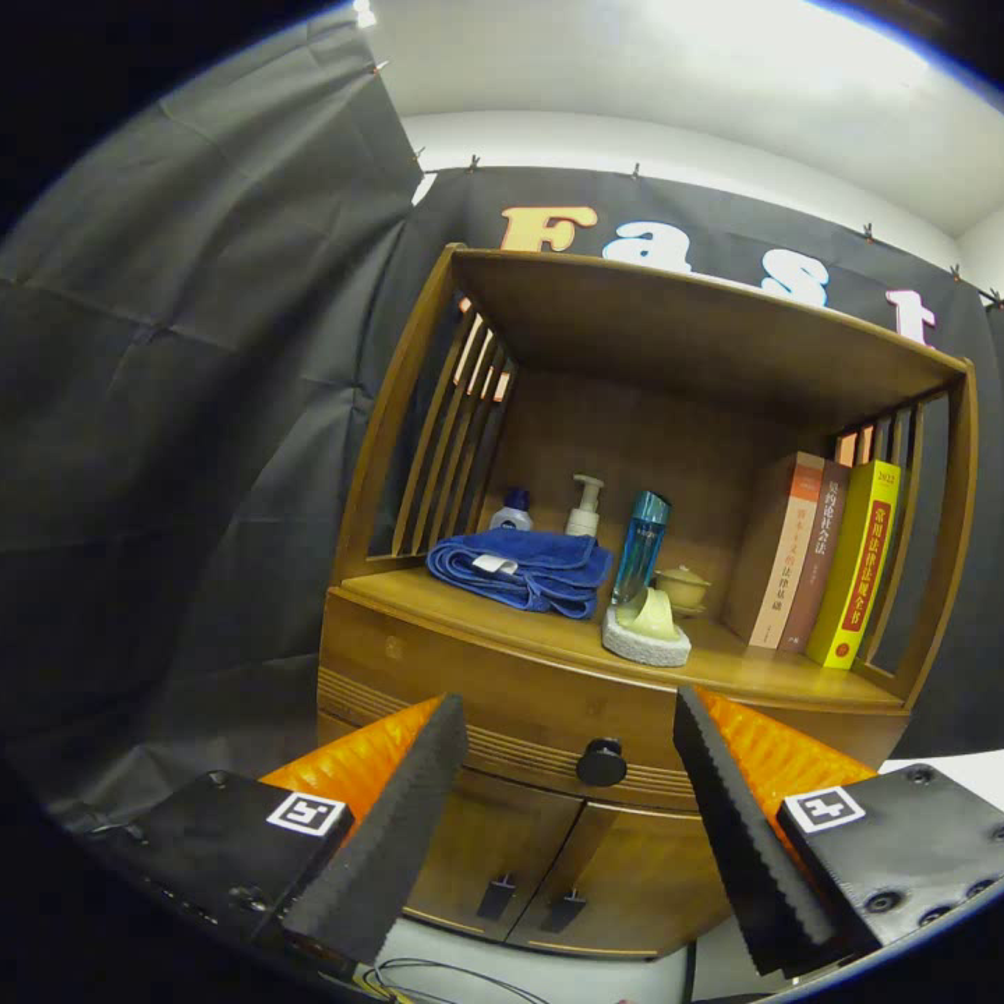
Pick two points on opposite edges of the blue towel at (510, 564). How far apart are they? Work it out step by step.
Actual span: about 19.7 cm
Opposite edges: (431, 550), (602, 581)
Span in pixels = sqrt((602 - 431)^2 + (581 - 550)^2) = 174 px
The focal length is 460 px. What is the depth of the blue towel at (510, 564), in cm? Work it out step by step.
Distance = focal length * actual span / span in pixels = 460 * 19.7 / 174 = 52.1 cm
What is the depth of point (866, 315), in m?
1.01
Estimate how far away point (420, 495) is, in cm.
52.3
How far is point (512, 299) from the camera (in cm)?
49.1
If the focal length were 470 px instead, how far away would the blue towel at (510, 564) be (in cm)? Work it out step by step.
Distance = focal length * actual span / span in pixels = 470 * 19.7 / 174 = 53.2 cm
